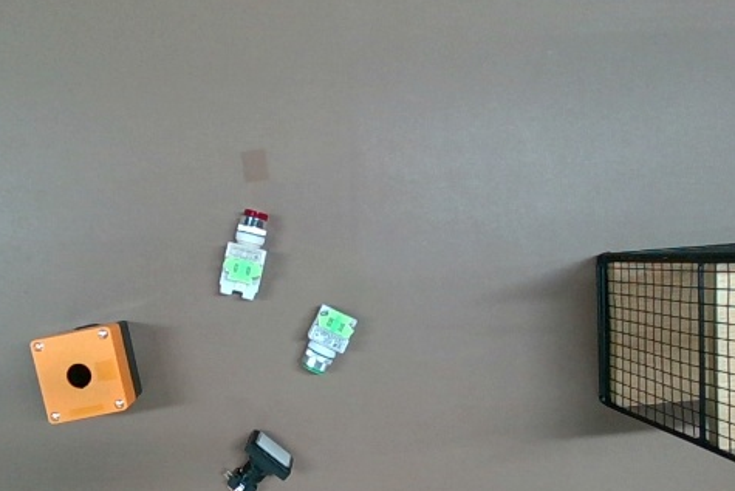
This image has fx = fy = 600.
Question: Could you tell me the width of the orange box at (85, 364)? Tell me briefly.
Answer: The physical width of the orange box at (85, 364) comes out to 8 cm.

Question: Need depth of the orange box at (85, 364) from the camera. Tell me briefly.
Answer: The z-distance from the camera to the orange box at (85, 364) is 53 cm.

